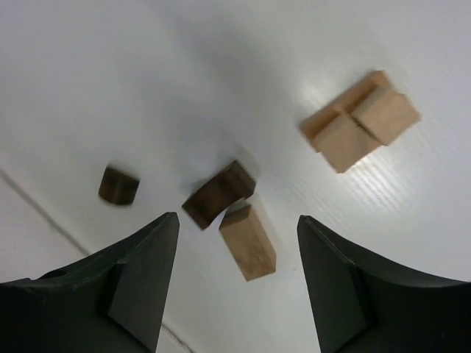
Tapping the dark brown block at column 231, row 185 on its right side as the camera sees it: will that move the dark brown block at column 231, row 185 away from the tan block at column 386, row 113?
Yes

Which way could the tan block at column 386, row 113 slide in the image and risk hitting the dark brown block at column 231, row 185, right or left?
Left

